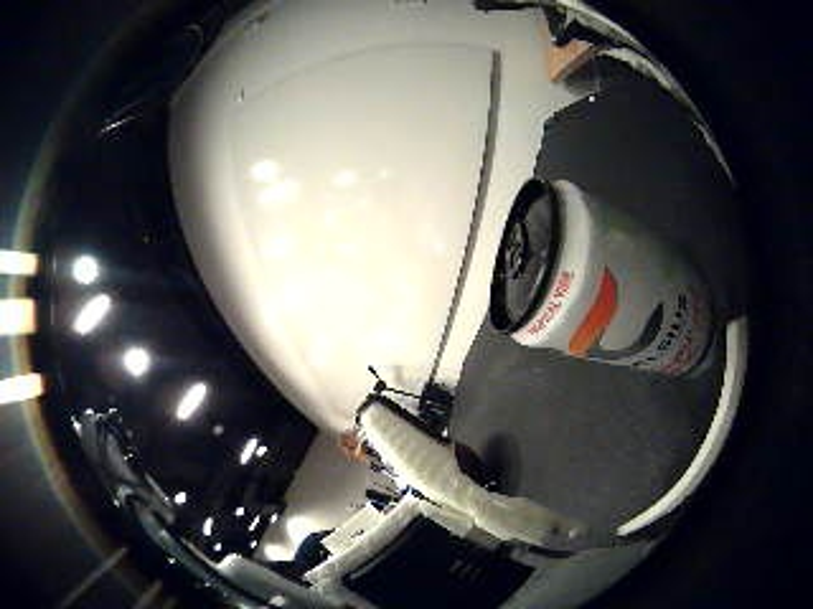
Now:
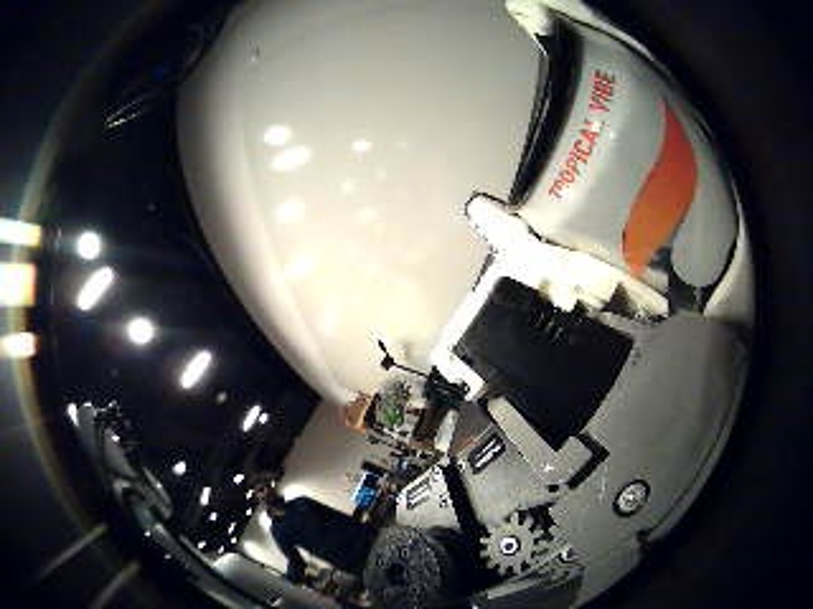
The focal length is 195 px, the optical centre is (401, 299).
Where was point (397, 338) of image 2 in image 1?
[387, 362]
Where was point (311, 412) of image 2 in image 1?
[309, 443]
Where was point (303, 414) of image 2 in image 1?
[302, 445]
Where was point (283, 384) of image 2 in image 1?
[278, 415]
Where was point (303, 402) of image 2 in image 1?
[300, 433]
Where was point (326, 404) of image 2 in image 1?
[323, 434]
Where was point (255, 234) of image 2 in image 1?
[247, 267]
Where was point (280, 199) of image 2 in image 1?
[271, 235]
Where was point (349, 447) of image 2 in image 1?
[350, 478]
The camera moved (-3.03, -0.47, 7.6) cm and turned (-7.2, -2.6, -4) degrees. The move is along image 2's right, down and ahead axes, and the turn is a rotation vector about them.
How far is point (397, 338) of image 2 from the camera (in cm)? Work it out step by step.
Same point in image 1: (387, 362)
Lens distortion: small
Without the rotation = (387, 362) rotated by (7.2, 2.6, 4) degrees = (393, 335)
Shift in x = 393 - 397 = -4 px, too small to triangulate
Depth by eye ~ 132.7 cm
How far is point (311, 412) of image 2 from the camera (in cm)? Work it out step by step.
Same point in image 1: (309, 443)
Lens distortion: too large to triangulate
Depth by eye ~ 531.9 cm
